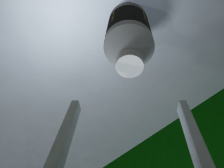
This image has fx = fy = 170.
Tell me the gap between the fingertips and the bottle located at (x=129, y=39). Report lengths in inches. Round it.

3 in away.

